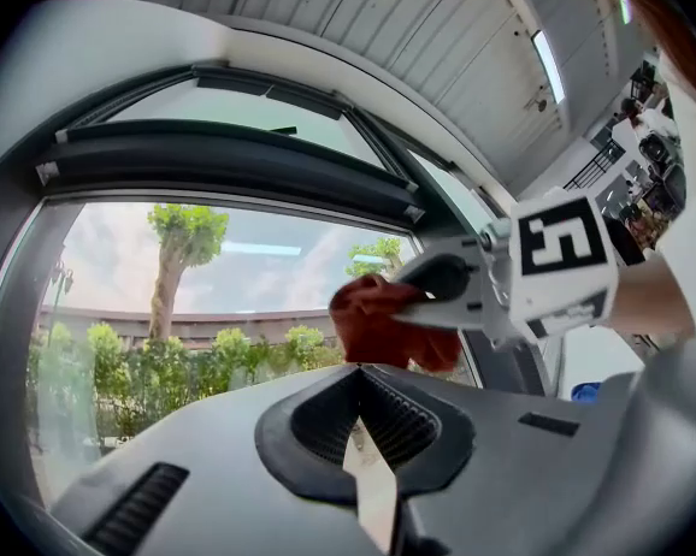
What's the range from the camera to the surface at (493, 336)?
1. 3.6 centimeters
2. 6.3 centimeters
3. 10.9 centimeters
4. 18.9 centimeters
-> 3.
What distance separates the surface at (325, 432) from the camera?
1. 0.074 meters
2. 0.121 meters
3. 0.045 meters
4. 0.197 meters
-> 1.
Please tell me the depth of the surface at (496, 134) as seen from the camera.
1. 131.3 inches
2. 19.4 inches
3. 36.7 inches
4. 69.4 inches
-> 4.
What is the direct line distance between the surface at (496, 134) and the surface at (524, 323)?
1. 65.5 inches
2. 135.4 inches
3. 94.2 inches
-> 2.
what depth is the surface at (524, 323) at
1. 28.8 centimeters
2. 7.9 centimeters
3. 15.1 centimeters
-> 2.
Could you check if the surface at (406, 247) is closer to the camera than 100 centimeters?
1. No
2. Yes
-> 2.
